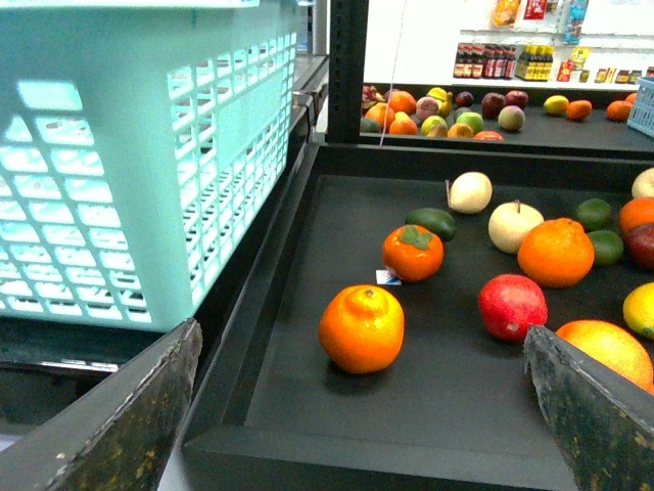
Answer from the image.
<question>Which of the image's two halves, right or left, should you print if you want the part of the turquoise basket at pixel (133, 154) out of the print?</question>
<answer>right</answer>
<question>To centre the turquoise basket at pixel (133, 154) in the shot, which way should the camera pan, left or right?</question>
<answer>left</answer>
